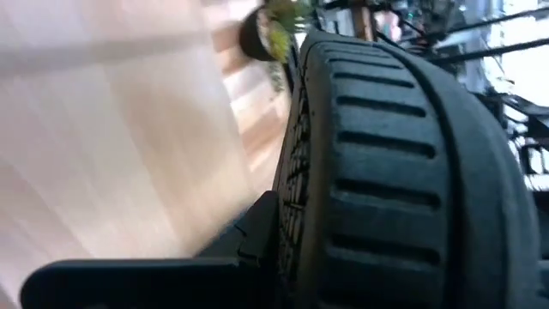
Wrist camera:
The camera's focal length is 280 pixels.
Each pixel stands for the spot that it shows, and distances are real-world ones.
**Question:** how far is it point (103,45) to point (289,33)
Roughly is fine.
**Answer:** Roughly 42 centimetres.

**Question:** what depth is point (224,184) at
Roughly is fine.
**Answer:** Roughly 26 centimetres.

**Question:** camera to point (236,154) distance pls
Roughly is fine.
**Answer:** Roughly 27 centimetres.

**Question:** How much distance separates the camera from point (257,165)? Roughly is fine.
**Answer:** Roughly 56 centimetres.

**Question:** How far is point (103,45) from where the picture was taken? Roughly is fine.
**Answer:** Roughly 17 centimetres.

**Question:** Compute the depth of point (118,79) in camera coordinates. Roughly is fine.
**Answer:** Roughly 18 centimetres.

**Question:** Estimate the camera's range to point (161,214). Roughly is fine.
**Answer:** Roughly 20 centimetres.

